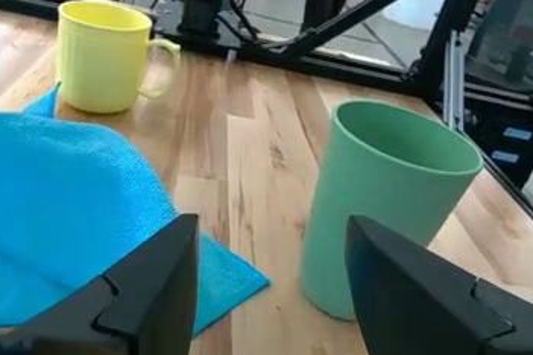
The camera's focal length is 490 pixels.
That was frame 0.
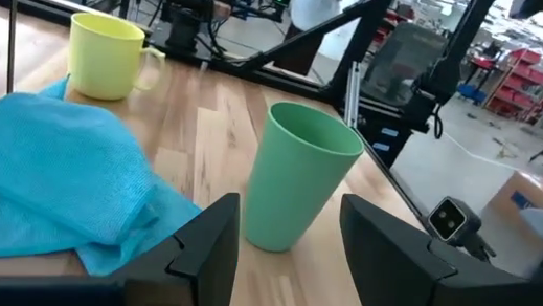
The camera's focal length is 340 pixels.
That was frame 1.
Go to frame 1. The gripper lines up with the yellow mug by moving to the left.
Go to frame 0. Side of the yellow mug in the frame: left.
